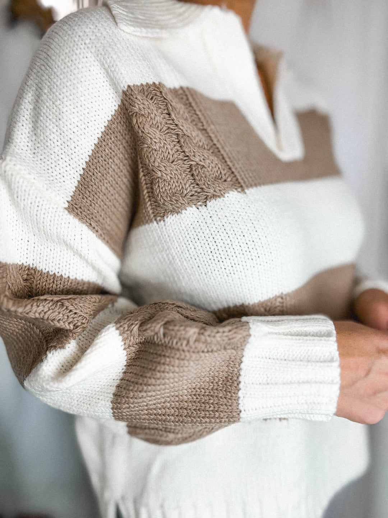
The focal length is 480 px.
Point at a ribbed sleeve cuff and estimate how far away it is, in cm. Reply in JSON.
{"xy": [290, 369], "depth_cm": 44.8}
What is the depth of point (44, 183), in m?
0.432
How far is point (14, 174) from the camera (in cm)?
41.8
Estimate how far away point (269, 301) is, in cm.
48.3
